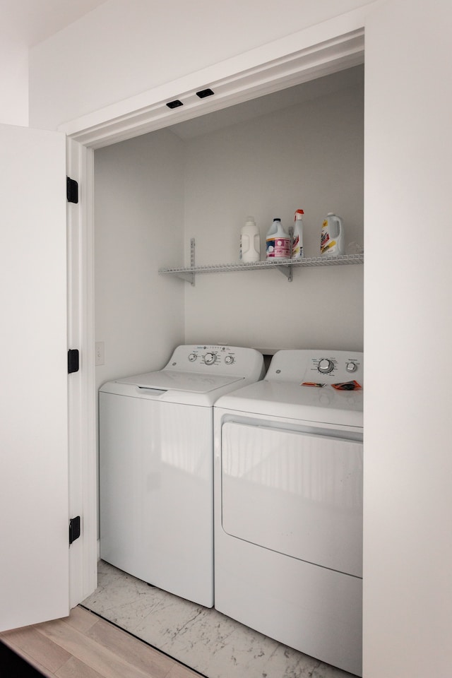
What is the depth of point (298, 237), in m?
2.094
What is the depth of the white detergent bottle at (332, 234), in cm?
192.8
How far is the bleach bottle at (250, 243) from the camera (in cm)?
229.1
